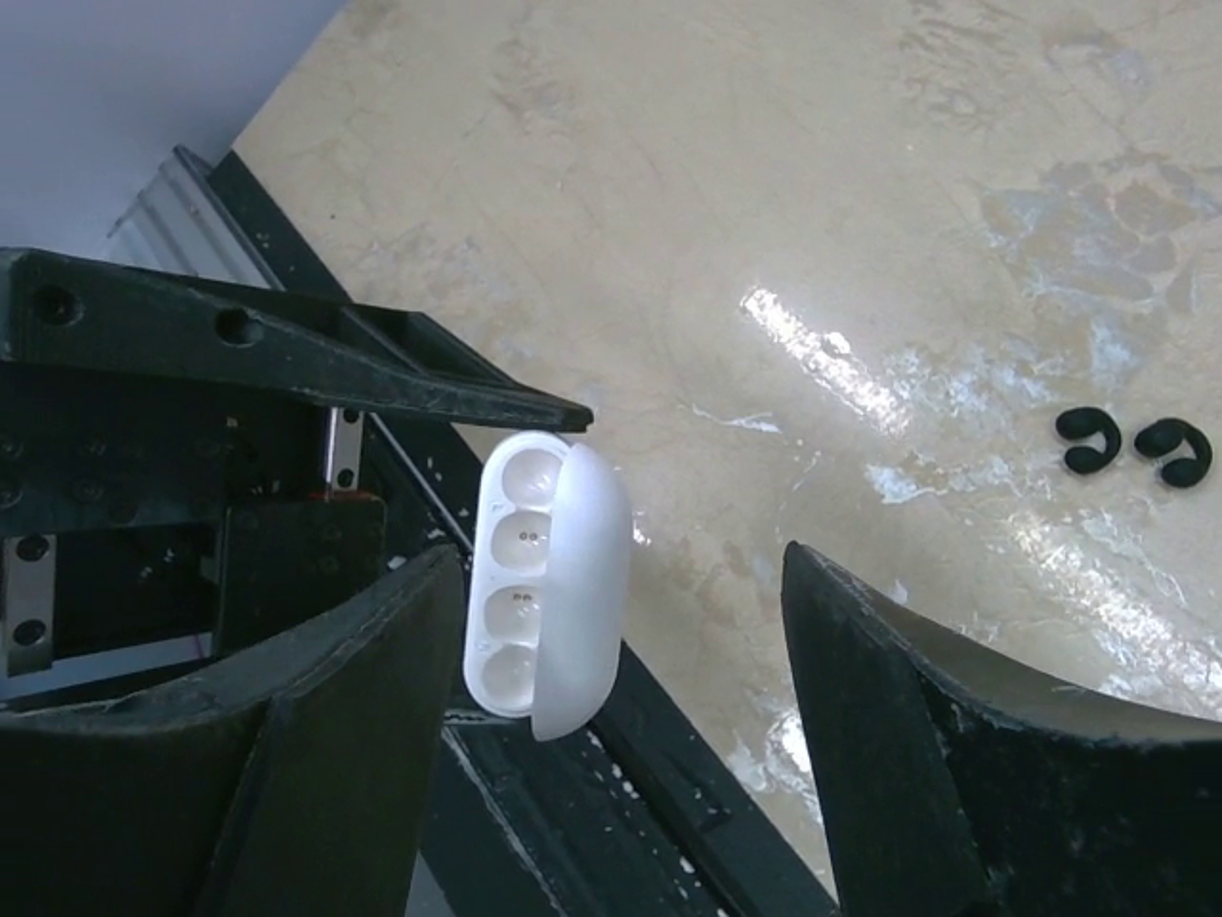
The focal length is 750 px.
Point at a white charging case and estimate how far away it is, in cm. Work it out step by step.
Location: (554, 524)
Opposite edges: (534, 735), (562, 441)
Apparent span = √((562 − 534)² + (735 − 441)²) = 295 px
True span ≈ 7.3 cm
Distance from the camera = focal length × true span / apparent span = 750 × 7.3 / 295 = 18.6 cm
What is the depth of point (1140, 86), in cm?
32.4
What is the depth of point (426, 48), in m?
0.52
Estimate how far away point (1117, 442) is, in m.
0.29
